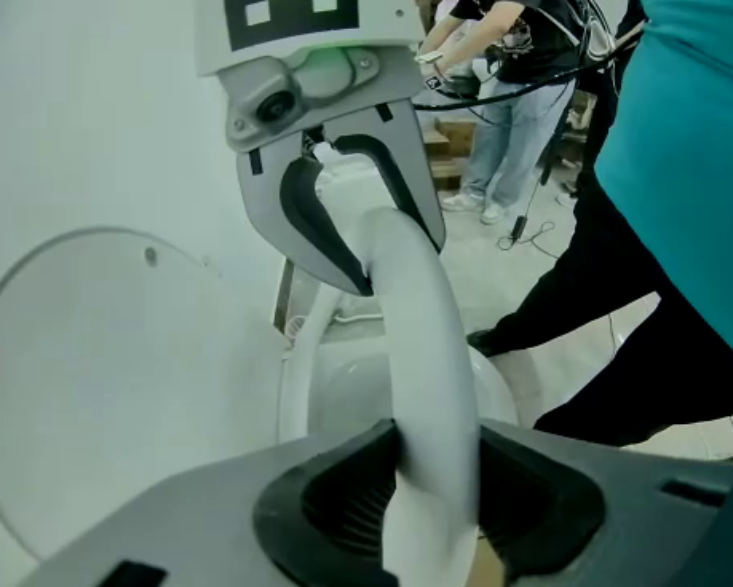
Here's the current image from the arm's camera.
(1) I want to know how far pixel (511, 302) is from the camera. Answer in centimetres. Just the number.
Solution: 88.2
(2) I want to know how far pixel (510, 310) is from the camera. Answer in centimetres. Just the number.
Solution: 86.6
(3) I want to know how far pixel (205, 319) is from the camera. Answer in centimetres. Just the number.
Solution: 29.5
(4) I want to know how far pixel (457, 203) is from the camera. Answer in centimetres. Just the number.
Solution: 120.9
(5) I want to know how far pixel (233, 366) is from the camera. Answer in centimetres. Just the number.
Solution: 33.2
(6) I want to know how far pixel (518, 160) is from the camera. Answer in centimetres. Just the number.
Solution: 89.3
